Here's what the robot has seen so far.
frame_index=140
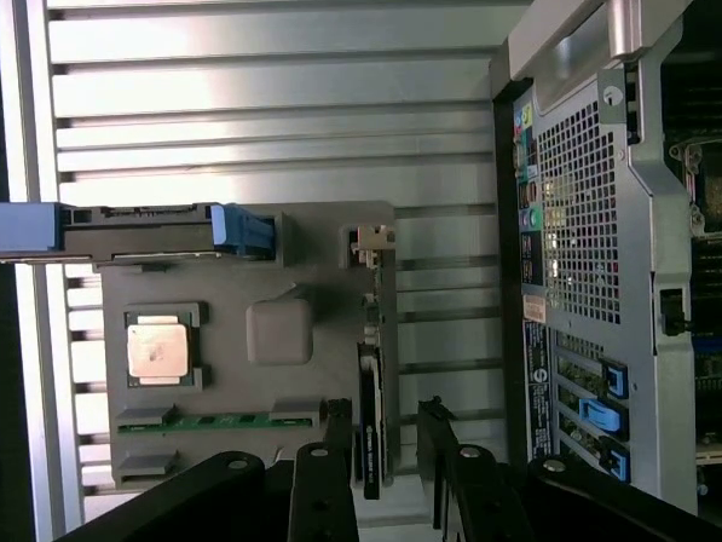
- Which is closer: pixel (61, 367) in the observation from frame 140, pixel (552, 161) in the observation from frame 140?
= pixel (552, 161) in the observation from frame 140
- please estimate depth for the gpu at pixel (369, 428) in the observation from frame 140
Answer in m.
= 0.285
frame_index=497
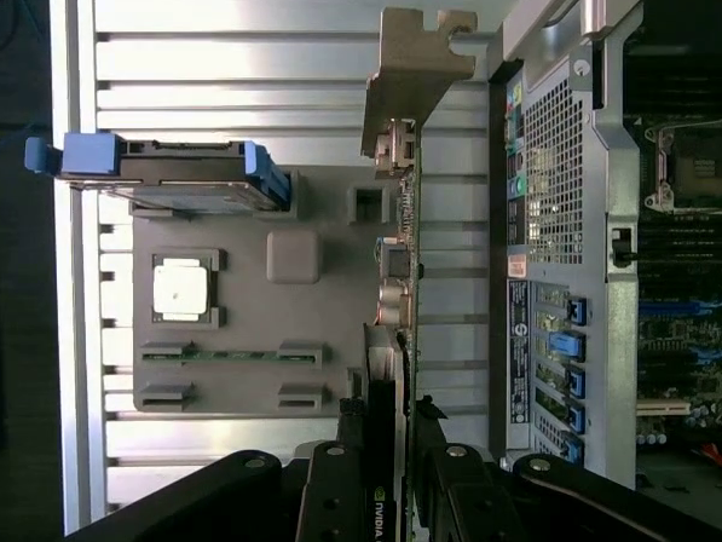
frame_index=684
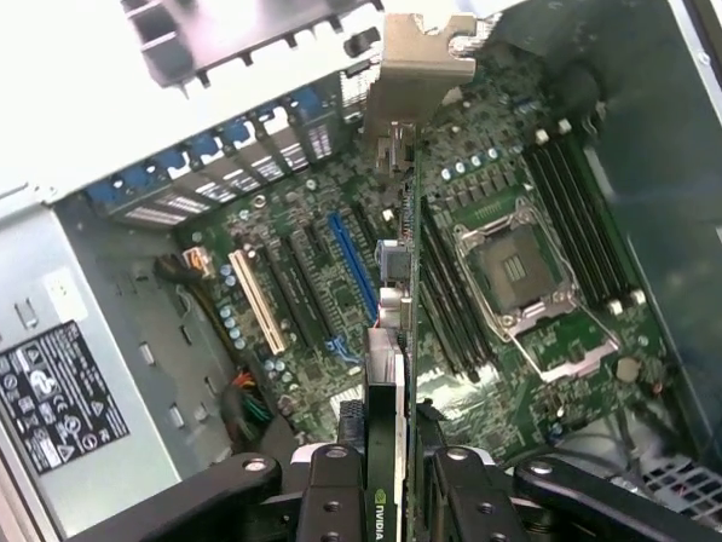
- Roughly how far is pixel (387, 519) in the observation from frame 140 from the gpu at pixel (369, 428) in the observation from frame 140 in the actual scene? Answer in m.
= 0.132
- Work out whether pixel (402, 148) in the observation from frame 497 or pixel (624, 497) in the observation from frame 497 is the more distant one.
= pixel (402, 148) in the observation from frame 497
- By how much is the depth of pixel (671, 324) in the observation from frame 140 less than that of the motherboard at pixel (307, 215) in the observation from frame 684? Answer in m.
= 0.186
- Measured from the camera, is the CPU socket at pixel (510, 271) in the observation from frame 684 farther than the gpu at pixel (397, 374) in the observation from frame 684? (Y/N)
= Y
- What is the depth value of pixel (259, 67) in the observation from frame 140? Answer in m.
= 0.357
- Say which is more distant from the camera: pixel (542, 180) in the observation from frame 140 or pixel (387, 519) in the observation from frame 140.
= pixel (387, 519) in the observation from frame 140
